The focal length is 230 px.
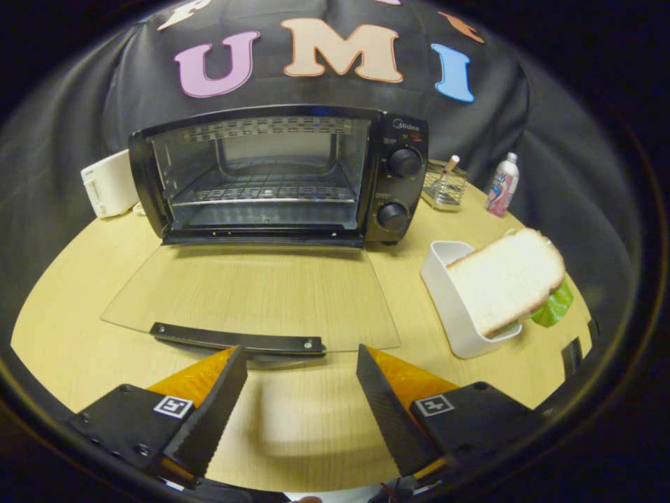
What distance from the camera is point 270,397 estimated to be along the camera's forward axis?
0.459ft

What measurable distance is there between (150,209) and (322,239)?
0.781 ft

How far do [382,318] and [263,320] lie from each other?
12.1 centimetres

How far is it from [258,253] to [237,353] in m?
0.180

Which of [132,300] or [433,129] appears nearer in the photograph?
[132,300]

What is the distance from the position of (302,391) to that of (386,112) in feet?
1.006

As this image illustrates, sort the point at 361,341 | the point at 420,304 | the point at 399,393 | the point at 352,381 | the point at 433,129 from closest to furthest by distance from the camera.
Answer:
the point at 399,393 → the point at 352,381 → the point at 361,341 → the point at 420,304 → the point at 433,129

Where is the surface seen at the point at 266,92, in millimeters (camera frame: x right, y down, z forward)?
(-190, -577, 523)

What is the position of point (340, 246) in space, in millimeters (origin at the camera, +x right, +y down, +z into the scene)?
(8, -7, 287)

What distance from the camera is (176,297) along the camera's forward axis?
203 mm

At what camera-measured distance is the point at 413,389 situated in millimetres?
84

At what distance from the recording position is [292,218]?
30.5 cm

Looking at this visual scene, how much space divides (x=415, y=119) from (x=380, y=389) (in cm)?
26.9

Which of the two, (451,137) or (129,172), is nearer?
(129,172)

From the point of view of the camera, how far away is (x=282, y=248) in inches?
11.56

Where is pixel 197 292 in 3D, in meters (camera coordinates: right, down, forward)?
(-0.150, 0.051, 0.215)

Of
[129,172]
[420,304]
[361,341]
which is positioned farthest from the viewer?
[129,172]

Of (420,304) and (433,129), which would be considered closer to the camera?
(420,304)

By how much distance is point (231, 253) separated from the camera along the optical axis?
275 mm

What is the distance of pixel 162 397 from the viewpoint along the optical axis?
0.052 metres

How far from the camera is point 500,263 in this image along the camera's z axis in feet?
0.665

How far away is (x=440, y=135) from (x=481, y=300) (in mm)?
748

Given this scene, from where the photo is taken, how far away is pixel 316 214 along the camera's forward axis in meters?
0.308
